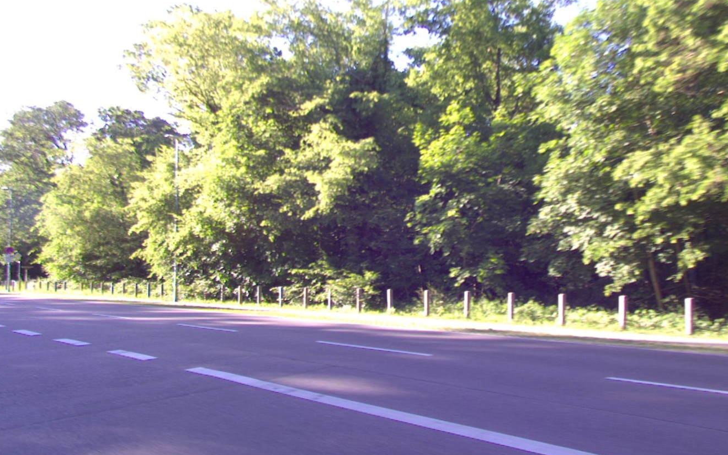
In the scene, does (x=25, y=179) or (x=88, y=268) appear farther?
(x=25, y=179)

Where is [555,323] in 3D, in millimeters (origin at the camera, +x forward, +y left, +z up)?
(14734, -5321, -2582)

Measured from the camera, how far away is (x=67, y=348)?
1048cm

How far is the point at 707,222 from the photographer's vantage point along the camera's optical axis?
13432 mm

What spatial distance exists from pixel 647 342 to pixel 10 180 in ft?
180

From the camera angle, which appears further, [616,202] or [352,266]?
[352,266]

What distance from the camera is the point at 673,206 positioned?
13147 millimetres

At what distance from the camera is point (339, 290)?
21.7 metres

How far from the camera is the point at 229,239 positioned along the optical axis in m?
26.8

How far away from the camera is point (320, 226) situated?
26.3 meters

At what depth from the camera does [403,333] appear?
38.4 feet

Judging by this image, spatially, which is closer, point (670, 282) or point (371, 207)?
point (670, 282)

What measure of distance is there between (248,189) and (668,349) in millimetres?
17869

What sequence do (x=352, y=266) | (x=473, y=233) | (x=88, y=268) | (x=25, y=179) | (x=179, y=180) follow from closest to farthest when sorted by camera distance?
(x=473, y=233) < (x=352, y=266) < (x=179, y=180) < (x=88, y=268) < (x=25, y=179)

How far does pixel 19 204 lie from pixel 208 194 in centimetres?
3231

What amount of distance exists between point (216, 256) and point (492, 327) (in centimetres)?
1848

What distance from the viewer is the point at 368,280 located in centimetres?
2153

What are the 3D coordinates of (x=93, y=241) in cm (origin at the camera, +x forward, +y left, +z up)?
(3708, 1716, -95)

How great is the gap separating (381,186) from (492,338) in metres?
15.8

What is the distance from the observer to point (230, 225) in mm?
24584

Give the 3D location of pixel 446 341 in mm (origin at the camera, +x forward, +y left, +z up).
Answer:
(10351, -1593, -2117)

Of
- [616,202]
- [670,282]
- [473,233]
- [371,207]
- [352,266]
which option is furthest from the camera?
[371,207]

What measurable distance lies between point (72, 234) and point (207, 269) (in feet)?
42.9
